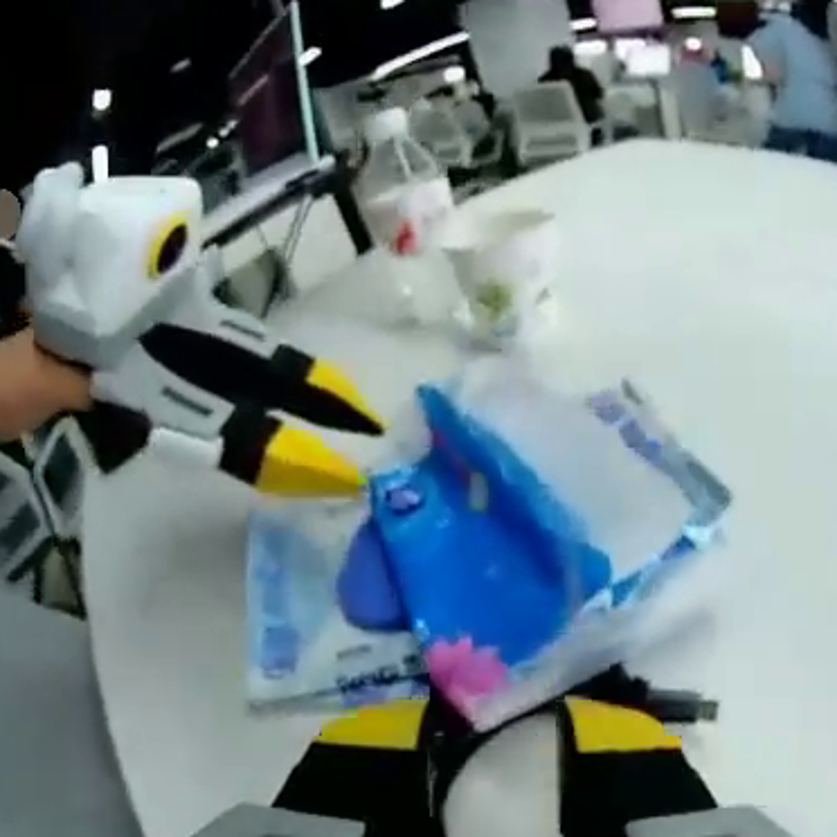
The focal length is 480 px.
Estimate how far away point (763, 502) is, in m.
0.185
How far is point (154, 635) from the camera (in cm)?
22.8
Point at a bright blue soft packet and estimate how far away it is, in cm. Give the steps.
Location: (498, 568)
Endpoints: (403, 595), (531, 472)
Size in pixels = √((531 − 403)² + (595 − 472)²) = 178 px
Real size ≈ 6.3 cm
Distance from the camera = focal length × real size / size in pixels = 480 × 6.3 / 178 = 17.0 cm
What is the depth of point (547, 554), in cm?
15.0
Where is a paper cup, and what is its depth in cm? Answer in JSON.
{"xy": [502, 257], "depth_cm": 25.4}
